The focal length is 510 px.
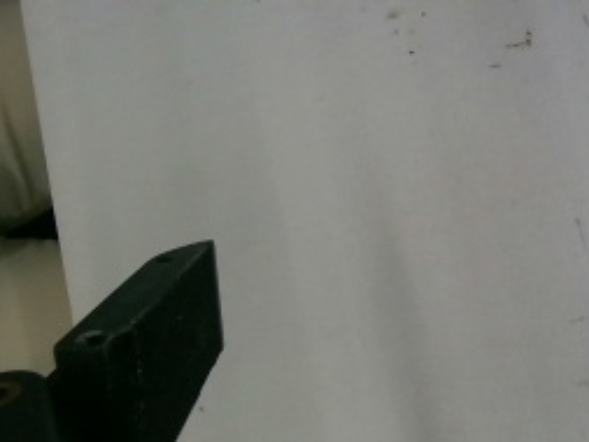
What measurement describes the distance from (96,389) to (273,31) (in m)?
0.219

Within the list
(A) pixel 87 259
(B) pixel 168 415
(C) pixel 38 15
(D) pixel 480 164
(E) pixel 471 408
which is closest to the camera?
(B) pixel 168 415

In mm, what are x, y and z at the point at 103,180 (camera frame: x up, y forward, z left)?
(19, 253, 89)

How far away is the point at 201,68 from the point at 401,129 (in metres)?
0.102

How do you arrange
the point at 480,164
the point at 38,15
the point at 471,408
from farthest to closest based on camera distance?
the point at 38,15, the point at 480,164, the point at 471,408

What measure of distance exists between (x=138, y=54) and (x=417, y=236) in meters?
0.163

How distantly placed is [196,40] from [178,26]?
13mm

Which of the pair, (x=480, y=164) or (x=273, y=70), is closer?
(x=480, y=164)

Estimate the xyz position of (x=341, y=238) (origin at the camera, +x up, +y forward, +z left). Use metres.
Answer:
(-0.008, 0.229, -0.022)

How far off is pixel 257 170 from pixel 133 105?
2.75 inches

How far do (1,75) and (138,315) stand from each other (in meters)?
0.408

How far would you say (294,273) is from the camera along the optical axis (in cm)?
22.9

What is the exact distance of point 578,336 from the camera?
204mm

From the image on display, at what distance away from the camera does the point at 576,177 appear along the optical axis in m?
0.217

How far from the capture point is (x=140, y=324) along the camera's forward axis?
75 millimetres

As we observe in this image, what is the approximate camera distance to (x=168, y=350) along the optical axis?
8.2cm

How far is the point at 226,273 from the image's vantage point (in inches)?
9.23

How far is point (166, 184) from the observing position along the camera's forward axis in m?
0.247

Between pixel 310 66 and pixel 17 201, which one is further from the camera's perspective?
pixel 17 201

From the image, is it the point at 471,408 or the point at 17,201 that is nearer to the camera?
the point at 471,408

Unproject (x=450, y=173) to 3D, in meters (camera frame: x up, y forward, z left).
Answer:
(0.022, 0.227, -0.072)

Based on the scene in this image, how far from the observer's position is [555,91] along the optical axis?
227mm

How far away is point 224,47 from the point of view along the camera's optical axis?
0.258m
